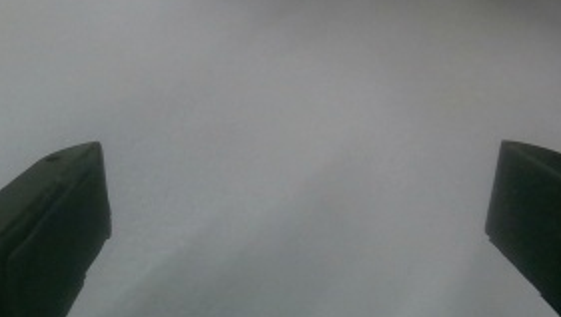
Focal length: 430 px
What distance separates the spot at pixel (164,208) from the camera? Measured from the camera, the spot at pixel (164,208) is 14.2 cm away.
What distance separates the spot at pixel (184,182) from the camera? Measured from the camera, the spot at pixel (184,182) is 14.8 cm away.
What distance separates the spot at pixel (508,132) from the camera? Measured from the camera, the spot at pixel (508,132) is 18.6 cm away.
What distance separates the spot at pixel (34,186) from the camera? Measured from the camera, the spot at pixel (34,186) is 7.1 cm away.
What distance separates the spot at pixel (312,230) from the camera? Measured from the camera, the spot at pixel (312,230) is 14.6 cm away.
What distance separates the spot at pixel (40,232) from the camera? Measured from the camera, the spot at pixel (40,232) is 6.6 cm away.
